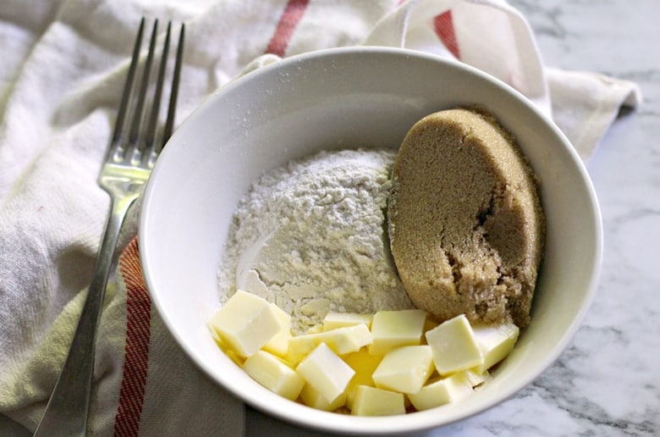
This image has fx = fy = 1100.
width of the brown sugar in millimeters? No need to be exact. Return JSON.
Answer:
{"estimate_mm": 59}
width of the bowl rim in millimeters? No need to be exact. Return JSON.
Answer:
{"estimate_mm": 161}
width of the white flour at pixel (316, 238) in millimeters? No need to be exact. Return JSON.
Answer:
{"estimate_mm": 81}
